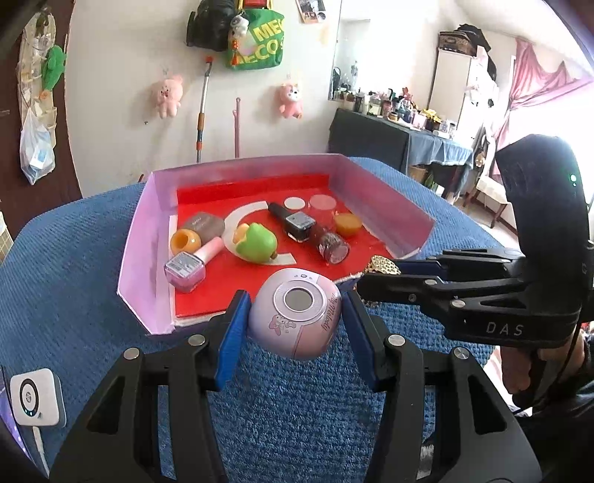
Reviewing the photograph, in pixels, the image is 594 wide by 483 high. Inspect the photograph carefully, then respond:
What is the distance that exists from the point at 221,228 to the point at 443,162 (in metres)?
1.759

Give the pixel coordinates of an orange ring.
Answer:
[184,241]

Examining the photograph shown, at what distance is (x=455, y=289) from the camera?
9.6cm

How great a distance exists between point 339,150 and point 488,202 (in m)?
2.390

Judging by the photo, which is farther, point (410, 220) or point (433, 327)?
point (410, 220)

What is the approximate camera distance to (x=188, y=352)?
0.068 metres

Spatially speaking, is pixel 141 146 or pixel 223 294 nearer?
pixel 223 294

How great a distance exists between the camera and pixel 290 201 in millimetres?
361

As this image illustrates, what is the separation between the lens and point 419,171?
6.125 feet

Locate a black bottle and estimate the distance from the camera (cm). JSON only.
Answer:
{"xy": [295, 223], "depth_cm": 28.6}

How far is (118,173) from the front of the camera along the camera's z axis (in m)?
1.062

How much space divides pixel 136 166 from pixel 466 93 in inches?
110.79

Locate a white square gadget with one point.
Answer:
(35, 397)

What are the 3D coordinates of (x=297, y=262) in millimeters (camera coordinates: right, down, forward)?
(4, 27, 260)

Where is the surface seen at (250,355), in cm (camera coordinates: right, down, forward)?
(-3.6, 9.5, 16.7)

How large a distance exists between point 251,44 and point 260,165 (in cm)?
106.0

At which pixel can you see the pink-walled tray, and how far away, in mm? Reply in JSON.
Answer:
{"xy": [134, 238], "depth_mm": 177}

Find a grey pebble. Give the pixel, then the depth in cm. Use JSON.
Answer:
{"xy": [204, 224], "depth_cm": 26.8}

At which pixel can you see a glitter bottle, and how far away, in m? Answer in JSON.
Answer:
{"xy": [332, 246], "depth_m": 0.248}

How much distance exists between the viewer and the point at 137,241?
18.4 centimetres

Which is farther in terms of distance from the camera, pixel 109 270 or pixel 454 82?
pixel 454 82

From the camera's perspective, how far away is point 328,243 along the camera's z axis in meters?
0.254

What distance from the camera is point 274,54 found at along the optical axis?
3.188ft
